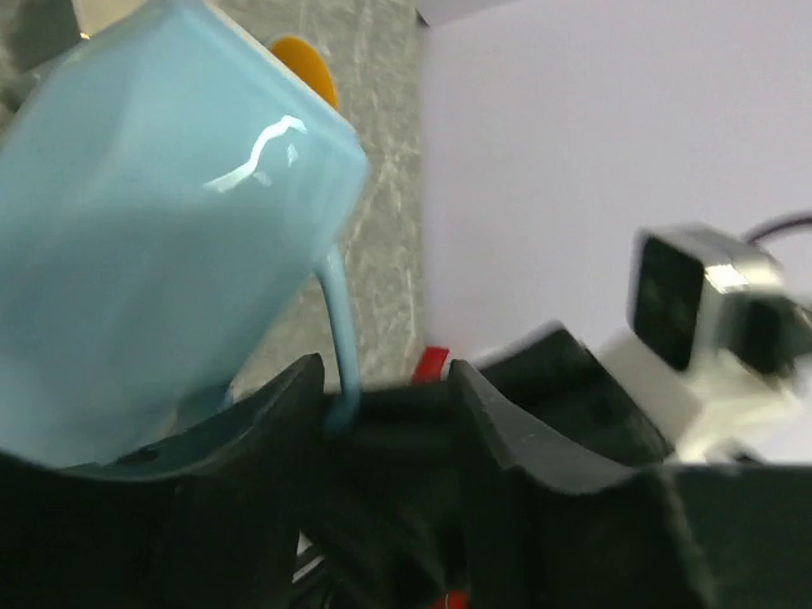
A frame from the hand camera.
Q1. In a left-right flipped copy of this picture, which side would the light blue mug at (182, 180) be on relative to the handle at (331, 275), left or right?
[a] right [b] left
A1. [a]

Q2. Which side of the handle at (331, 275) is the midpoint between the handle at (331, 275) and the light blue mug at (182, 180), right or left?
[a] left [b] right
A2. [a]

